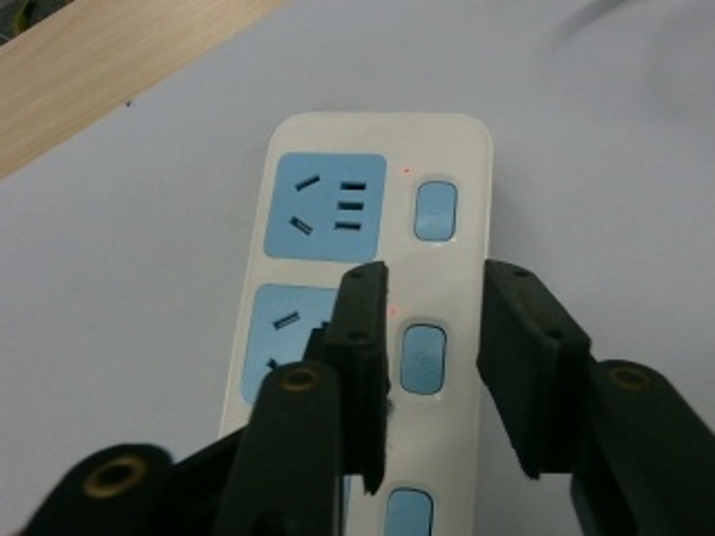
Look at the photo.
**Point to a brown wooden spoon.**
I can't see the brown wooden spoon here.

